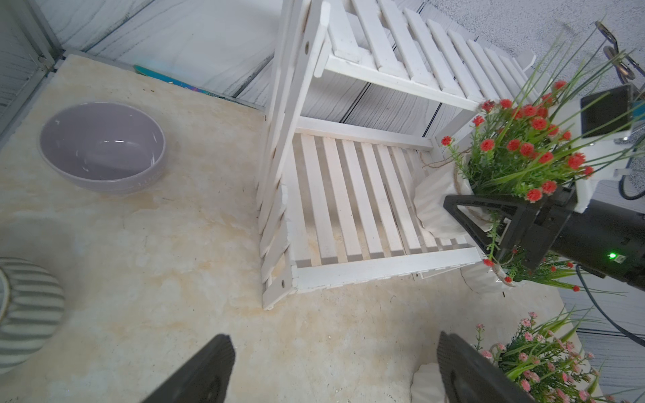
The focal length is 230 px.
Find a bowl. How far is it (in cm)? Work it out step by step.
Pixel: (101, 143)
Opposite edges: (97, 191), (108, 102)
Size in the image = √((108 − 97)² + (191 − 102)²) = 90 px
Real size ≈ 11.4 cm
Distance from the camera = focal length × real size / size in the image = 230 × 11.4 / 90 = 29.1 cm
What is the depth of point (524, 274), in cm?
41.0
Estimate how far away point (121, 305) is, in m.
0.26
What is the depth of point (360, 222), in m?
0.29
